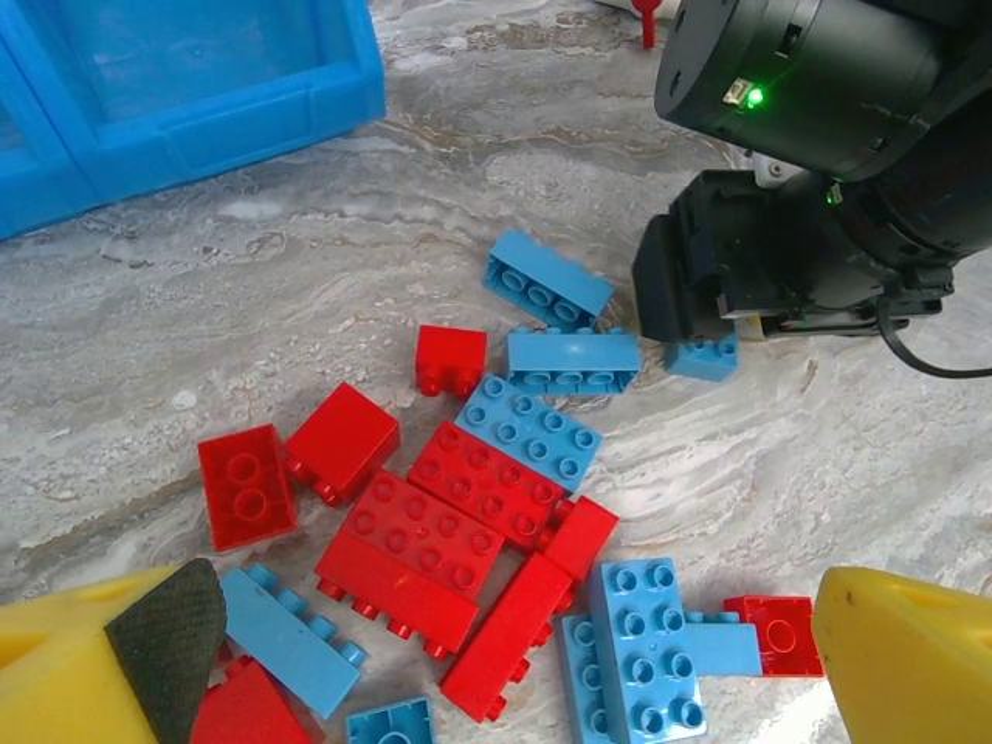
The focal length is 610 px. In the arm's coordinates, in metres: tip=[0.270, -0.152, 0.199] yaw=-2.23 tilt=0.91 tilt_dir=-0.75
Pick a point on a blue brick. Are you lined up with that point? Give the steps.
Blue brick: at (529, 275)
Spot straight below the gripper: (467, 645)
Offset right in the picture ≈ 0.027 m
Offset up in the picture ≈ 0.169 m
Picture right, in the arm's axes = (cos(yaw), sin(yaw)) = (cos(-2.23), sin(-2.23)) = (-0.612, -0.790)
Picture up, in the arm's axes = (-sin(yaw), cos(yaw)) = (0.790, -0.612)
Move = offset right * picture right + offset up * picture up = 0.027 * (-0.612, -0.790) + 0.169 * (0.790, -0.612) = (0.117, -0.125) m
Goal = tip + move = (0.270, -0.152) + (0.117, -0.125) = (0.387, -0.277) m
Length of the move = sqrt(0.117^2 + (-0.125)^2) = 0.171 m
Lined up (within 0.02 m)? 0.171 >= 0.02, so no
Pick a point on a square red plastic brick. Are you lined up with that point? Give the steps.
Square red plastic brick: at (783, 619)
Spot straight below the gripper: (467, 645)
Offset right in the picture ≈ 0.136 m
Offset up in the picture ≈ 0.011 m
Picture right, in the arm's axes = (cos(yaw), sin(yaw)) = (cos(-2.23), sin(-2.23)) = (-0.612, -0.790)
Picture up, in the arm's axes = (-sin(yaw), cos(yaw)) = (0.790, -0.612)
Move = offset right * picture right + offset up * picture up = 0.136 * (-0.612, -0.790) + 0.011 * (0.790, -0.612) = (-0.075, -0.114) m
Goal = tip + move = (0.270, -0.152) + (-0.075, -0.114) = (0.195, -0.266) m
Length of the move = sqrt((-0.075)^2 + (-0.114)^2) = 0.136 m
Lined up (within 0.02 m)? 0.136 >= 0.02, so no
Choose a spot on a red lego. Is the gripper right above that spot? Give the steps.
Red lego: at (245, 487)
Spot straight below the gripper: (467, 645)
Offset right in the picture ≈ -0.094 m
Offset up in the picture ≈ 0.060 m
Picture right, in the arm's axes = (cos(yaw), sin(yaw)) = (cos(-2.23), sin(-2.23)) = (-0.612, -0.790)
Picture up, in the arm's axes = (-sin(yaw), cos(yaw)) = (0.790, -0.612)
Move = offset right * picture right + offset up * picture up = -0.094 * (-0.612, -0.790) + 0.060 * (0.790, -0.612) = (0.105, 0.038) m
Goal = tip + move = (0.270, -0.152) + (0.105, 0.038) = (0.375, -0.114) m
Length of the move = sqrt(0.105^2 + 0.038^2) = 0.112 m
Lined up (within 0.02 m)? 0.112 >= 0.02, so no
